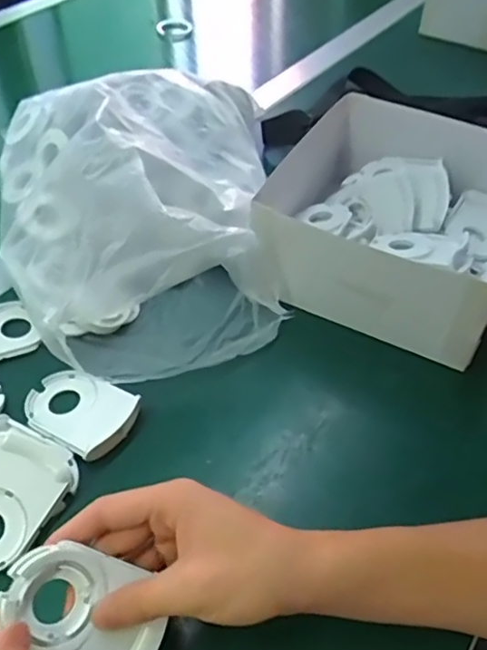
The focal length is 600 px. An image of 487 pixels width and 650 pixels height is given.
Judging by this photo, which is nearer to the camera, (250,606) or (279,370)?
(250,606)

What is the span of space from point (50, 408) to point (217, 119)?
0.30m

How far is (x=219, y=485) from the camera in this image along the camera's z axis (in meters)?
0.41

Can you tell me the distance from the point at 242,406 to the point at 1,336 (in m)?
0.20

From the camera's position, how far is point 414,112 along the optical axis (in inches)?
21.99

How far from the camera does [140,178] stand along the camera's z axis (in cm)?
44.3

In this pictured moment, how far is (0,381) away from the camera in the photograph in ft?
1.51

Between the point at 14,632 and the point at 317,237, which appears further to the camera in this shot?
the point at 317,237

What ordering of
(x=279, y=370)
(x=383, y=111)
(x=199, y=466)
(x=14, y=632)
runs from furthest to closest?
1. (x=383, y=111)
2. (x=279, y=370)
3. (x=199, y=466)
4. (x=14, y=632)

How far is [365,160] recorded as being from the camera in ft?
2.03

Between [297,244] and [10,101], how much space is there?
201.2 centimetres

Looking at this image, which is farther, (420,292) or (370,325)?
(370,325)

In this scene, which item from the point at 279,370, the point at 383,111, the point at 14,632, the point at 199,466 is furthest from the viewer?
the point at 383,111

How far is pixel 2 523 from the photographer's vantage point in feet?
1.23

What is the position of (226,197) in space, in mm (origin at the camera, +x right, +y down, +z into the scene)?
(-14, -105, 495)

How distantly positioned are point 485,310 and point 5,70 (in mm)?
2135

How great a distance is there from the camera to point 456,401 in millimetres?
463

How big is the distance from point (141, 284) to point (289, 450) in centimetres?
17.0

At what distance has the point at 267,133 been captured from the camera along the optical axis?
0.68m

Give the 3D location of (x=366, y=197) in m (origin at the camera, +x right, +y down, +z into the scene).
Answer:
(0.115, -0.119, 0.559)

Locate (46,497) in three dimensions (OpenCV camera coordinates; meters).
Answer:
(-0.126, 0.110, 0.382)

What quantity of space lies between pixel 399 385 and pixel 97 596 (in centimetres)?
27.2

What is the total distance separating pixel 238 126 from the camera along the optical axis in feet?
1.89
